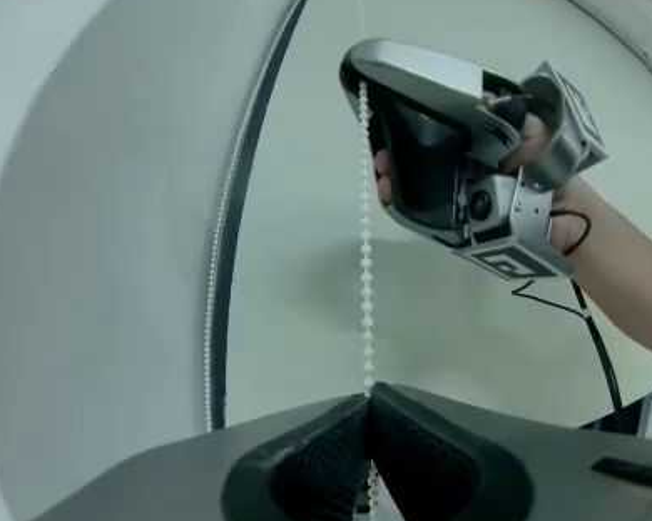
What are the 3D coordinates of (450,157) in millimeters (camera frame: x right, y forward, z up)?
(81, 147, 69)

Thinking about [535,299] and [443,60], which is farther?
[535,299]

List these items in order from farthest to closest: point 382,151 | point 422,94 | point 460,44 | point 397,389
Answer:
1. point 460,44
2. point 382,151
3. point 422,94
4. point 397,389

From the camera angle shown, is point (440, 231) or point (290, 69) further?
point (290, 69)

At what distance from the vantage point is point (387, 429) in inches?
3.25

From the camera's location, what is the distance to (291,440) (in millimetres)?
63

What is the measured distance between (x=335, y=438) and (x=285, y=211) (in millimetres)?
236

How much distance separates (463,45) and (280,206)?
442mm

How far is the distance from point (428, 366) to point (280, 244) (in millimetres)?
209

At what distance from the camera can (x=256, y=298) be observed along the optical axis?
0.852 feet

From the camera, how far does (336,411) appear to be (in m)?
0.081

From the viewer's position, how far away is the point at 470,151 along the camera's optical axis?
14.1 cm

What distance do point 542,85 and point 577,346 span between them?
1.182 feet

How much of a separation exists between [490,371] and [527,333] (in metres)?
0.074

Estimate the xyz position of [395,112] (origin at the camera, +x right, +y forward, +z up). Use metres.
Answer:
(0.041, 0.141, 0.094)

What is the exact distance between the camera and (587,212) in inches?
4.93

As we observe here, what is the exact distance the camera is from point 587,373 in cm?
23.8

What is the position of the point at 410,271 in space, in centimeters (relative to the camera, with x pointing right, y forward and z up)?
(9.2, 26.4, -1.2)

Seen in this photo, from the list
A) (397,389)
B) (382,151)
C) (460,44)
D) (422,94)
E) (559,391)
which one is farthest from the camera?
(460,44)

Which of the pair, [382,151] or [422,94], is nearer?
[422,94]

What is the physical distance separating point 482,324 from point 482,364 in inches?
1.91

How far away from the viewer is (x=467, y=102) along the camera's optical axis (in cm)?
11.5

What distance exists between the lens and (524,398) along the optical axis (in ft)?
0.780
